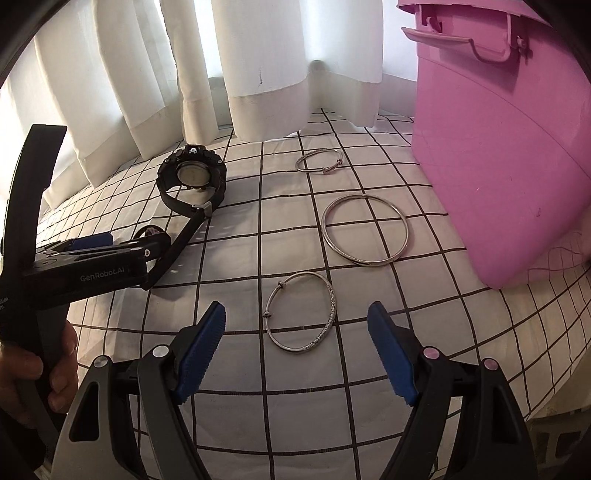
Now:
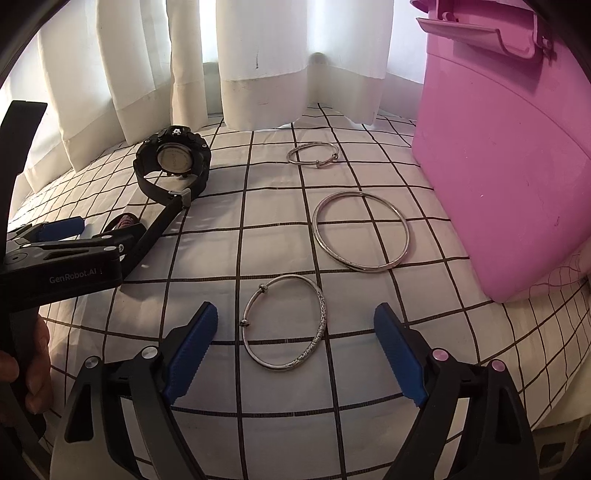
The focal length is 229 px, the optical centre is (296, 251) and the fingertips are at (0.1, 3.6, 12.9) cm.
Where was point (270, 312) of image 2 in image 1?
[288, 305]
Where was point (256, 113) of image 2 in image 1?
[264, 125]
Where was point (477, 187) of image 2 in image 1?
[468, 183]
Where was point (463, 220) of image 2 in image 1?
[458, 215]
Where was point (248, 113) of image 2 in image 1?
[256, 126]
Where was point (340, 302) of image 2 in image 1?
[347, 293]
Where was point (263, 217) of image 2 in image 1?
[278, 223]
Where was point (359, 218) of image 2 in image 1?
[363, 218]
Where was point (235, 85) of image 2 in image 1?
[242, 100]
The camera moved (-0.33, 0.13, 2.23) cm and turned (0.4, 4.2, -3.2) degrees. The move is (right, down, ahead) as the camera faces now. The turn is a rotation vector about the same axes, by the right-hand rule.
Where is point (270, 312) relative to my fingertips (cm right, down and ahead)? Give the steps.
Same point in image 1: (288, 305)
Lens distortion: small
With the camera's turn undone = (288, 305) rotated by (-0.4, -4.2, 3.2) degrees = (268, 306)
Parallax in y = 306 - 312 = -6 px, too small to triangulate
Depth by eye ~ 11.9 cm
Right of the camera = (x - centre x) * depth / focal length = (270 - 296) * 11.9 / 229 = -1.4 cm
Down from the camera = (y - centre y) * depth / focal length = (312 - 251) * 11.9 / 229 = 3.2 cm
Offset = (right, down, depth) - fingertips = (-1.4, 3.2, 11.9) - (0.1, 3.6, 12.9) = (-1.5, -0.4, -1.0) cm
Would closing now pinch that exact spot? yes
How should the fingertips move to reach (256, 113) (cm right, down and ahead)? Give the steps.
Same point in image 1: (264, 125)
Lens distortion: too large to triangulate
Depth by eye ~ 21.6 cm
Right of the camera ~ -4.4 cm
Down from the camera ~ -15.3 cm
Offset = (right, down, depth) - fingertips = (-4.4, -15.3, 21.6) - (0.1, 3.6, 12.9) = (-4.5, -18.9, 8.7) cm
Would closing now pinch that exact spot? no
